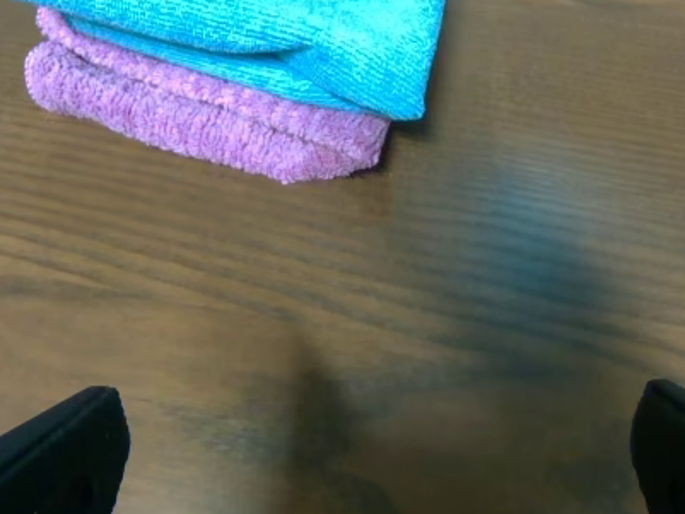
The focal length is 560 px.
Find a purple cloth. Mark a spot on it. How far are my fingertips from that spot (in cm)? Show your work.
Where the fingertips would meet: pixel (364, 411), depth ≈ 9.5 cm
Purple cloth: pixel (192, 113), depth ≈ 21.5 cm
Forward = object depth - fingertip depth = 21.5 - 9.5 = 12.0 cm
Right of the fingertips ≈ -6.8 cm
Down from the fingertips ≈ -7.3 cm
Total distance = √(forward² + right² + down²) = √(12.0² + (-6.8)² + (-7.3)²) = 15.6 cm
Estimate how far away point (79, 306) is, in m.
0.20
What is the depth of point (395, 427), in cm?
17.6
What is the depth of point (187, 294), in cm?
20.0
